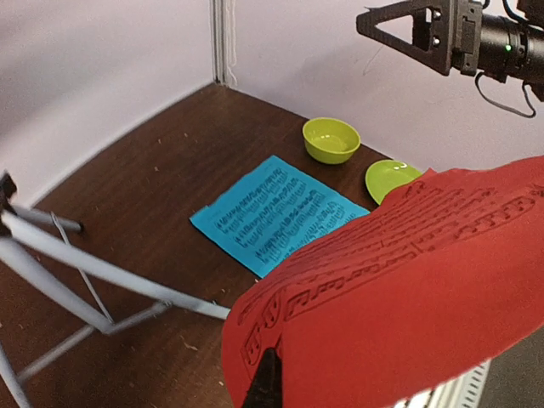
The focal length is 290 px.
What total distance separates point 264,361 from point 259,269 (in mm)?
325

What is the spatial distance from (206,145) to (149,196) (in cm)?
16.4

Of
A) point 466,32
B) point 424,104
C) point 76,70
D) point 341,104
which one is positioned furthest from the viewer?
point 341,104

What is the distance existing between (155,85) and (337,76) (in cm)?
43.7

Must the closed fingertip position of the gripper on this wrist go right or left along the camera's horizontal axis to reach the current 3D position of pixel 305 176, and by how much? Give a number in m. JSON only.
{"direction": "right", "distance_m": 0.047}

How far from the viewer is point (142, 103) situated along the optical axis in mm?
604

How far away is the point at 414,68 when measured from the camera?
1.596 feet

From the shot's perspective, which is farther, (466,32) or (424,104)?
(424,104)

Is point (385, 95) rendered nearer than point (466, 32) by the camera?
No

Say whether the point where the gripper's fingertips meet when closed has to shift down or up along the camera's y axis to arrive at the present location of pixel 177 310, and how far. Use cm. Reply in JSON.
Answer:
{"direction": "down", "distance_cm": 7.9}

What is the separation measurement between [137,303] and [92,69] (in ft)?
1.523

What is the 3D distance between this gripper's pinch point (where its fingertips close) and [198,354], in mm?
281

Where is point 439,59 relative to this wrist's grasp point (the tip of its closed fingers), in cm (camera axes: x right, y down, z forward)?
(11.6, -16.5, 7.3)

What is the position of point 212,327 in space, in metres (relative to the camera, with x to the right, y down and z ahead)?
(-0.088, 0.149, 0.345)

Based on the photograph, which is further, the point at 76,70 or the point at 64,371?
the point at 76,70

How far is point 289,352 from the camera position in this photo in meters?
0.082

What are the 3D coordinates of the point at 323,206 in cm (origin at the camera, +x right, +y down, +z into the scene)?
(7.5, -1.1, 48.5)

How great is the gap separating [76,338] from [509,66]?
1.938ft

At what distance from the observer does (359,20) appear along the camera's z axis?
7.16 inches

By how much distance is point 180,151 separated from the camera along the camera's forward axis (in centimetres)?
54.8

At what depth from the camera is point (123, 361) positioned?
0.300 m

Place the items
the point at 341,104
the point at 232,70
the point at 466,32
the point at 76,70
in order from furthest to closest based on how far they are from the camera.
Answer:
the point at 232,70 → the point at 341,104 → the point at 76,70 → the point at 466,32

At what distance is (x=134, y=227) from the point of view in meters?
0.428

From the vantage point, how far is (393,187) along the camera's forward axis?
523 mm

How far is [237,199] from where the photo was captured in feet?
1.574

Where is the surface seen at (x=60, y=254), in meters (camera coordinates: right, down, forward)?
(-0.147, 0.028, 0.153)

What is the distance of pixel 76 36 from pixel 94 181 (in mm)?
294
